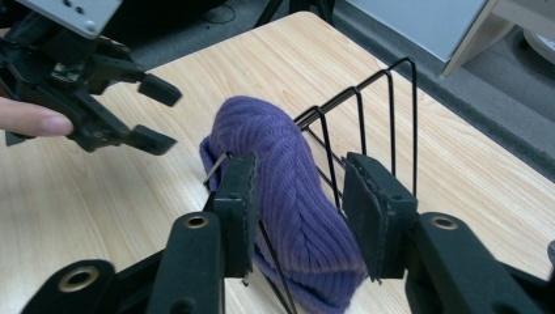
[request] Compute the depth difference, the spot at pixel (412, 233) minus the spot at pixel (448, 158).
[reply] Approximately -305 mm.
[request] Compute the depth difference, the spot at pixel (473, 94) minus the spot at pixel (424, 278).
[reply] Approximately 1217 mm.
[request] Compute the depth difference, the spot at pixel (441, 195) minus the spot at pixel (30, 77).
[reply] Approximately 151 mm.
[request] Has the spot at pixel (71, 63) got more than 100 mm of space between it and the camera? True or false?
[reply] true
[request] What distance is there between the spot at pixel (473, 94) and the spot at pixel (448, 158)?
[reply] Around 1159 mm, point to point.
